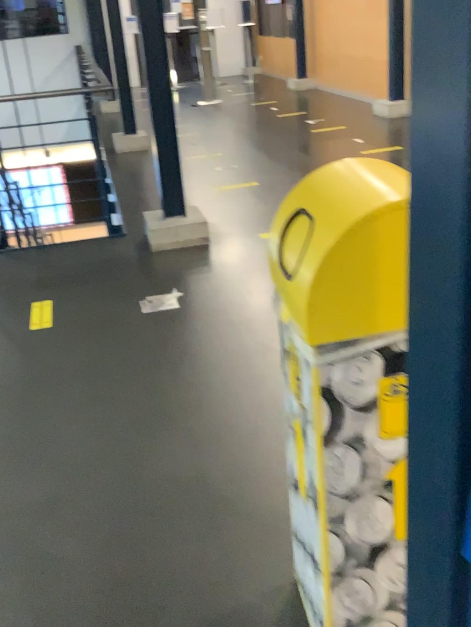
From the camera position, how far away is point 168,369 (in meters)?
3.18

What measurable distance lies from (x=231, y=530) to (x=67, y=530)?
49 cm

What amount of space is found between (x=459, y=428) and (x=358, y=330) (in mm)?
306

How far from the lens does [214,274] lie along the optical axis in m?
4.25

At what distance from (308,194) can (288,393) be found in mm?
428

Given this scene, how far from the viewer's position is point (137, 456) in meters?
2.57

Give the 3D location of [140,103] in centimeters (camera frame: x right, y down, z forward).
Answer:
(-59, -132, 469)

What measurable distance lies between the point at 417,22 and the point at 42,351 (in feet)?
9.38

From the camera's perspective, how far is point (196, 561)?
80.0 inches

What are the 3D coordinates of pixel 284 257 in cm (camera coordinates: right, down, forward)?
(10, -11, 147)

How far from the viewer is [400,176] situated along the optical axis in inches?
50.0

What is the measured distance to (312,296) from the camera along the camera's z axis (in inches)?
55.6

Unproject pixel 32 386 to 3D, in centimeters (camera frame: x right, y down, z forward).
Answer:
(-85, 31, 313)

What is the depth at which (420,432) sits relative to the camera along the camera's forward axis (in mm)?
1088

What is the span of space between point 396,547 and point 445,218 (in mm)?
653

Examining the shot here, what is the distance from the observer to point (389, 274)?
1136 mm

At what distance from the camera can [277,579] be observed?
76.0 inches

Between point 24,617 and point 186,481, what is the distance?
681mm
